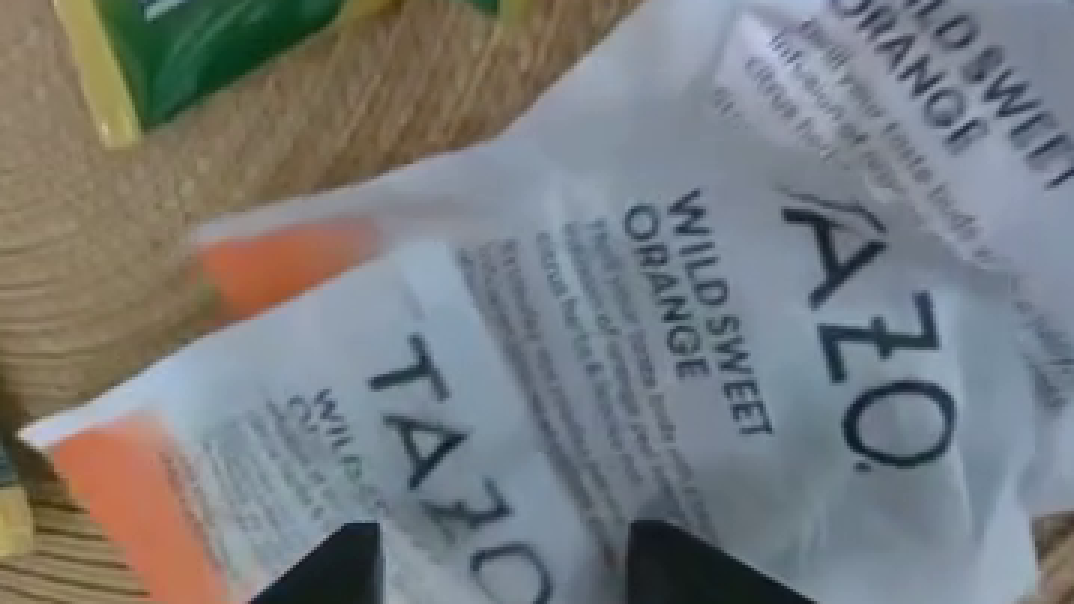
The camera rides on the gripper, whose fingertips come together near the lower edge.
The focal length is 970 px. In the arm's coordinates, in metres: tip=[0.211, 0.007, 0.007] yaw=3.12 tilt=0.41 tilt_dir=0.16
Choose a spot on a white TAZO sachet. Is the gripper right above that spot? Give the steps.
White TAZO sachet: at (602, 432)
Going straight down, the gripper lands at: (555, 526)
Error right in the image ≈ 0.005 m
Error up in the image ≈ 0.014 m
Image right, in the arm's axes = (cos(yaw), sin(yaw)) = (cos(3.12), sin(3.12)) = (-1.000, 0.022)
Image up, in the arm's axes = (-sin(yaw), cos(yaw)) = (-0.022, -1.000)
Move = error right × image right + error up × image up = 0.005 × (-1.000, 0.022) + 0.014 × (-0.022, -1.000) = (-0.005, -0.014) m
New position = tip + move = (0.211, 0.007) + (-0.005, -0.014) = (0.206, -0.007) m
Distance to move = √((-0.005)² + (-0.014)²) = 0.015 m
Lined up (within 0.02 m)? 0.015 < 0.02, so yes
